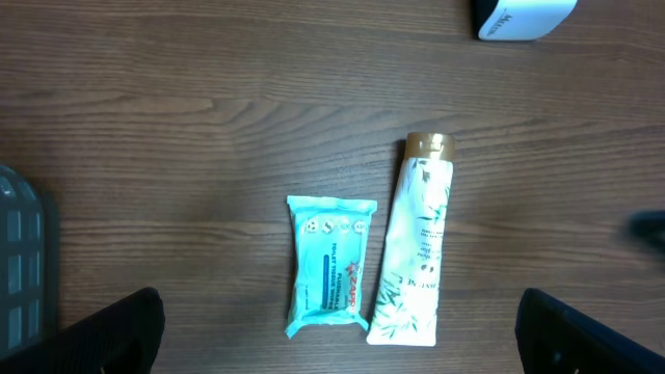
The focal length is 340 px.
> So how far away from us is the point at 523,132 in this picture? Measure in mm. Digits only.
386
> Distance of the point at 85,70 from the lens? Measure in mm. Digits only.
323
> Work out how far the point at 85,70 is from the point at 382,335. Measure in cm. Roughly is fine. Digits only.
38
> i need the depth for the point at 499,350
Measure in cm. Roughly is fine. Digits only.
36
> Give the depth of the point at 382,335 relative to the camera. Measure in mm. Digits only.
322
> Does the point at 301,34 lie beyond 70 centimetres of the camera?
no
